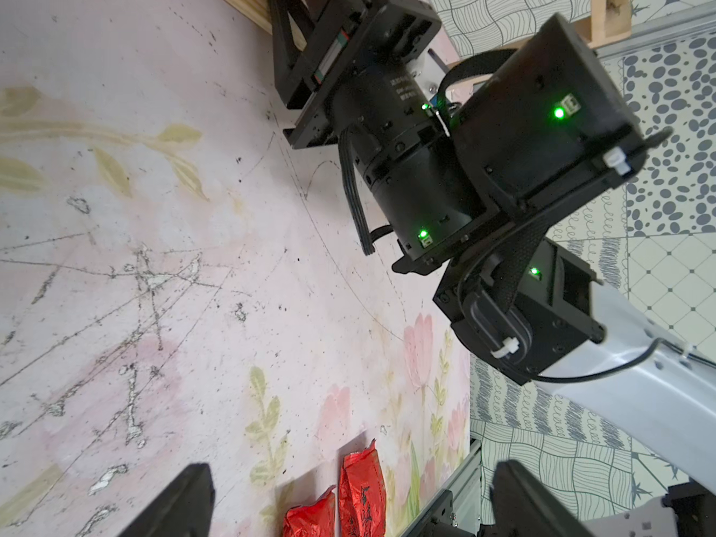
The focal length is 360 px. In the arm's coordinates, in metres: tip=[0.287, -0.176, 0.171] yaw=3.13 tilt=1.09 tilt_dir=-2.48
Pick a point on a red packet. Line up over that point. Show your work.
Red packet: pixel (361, 484)
Going straight down, the gripper lands at: (96, 409)
Error right in the picture ≈ 0.225 m
Error up in the picture ≈ -0.103 m
Picture right, in the arm's axes = (cos(yaw), sin(yaw)) = (cos(3.13), sin(3.13)) = (-1.000, 0.012)
Picture up, in the arm's axes = (-sin(yaw), cos(yaw)) = (-0.012, -1.000)
Move = error right × picture right + error up × picture up = 0.225 × (-1.000, 0.012) + (-0.103) × (-0.012, -1.000) = (-0.224, 0.106) m
Target = tip + move = (0.287, -0.176) + (-0.224, 0.106) = (0.063, -0.070) m
Distance to move = √((-0.224)² + 0.106²) = 0.248 m
Lined up before the move (within 0.02 m)? 0.248 ≥ 0.02, so no
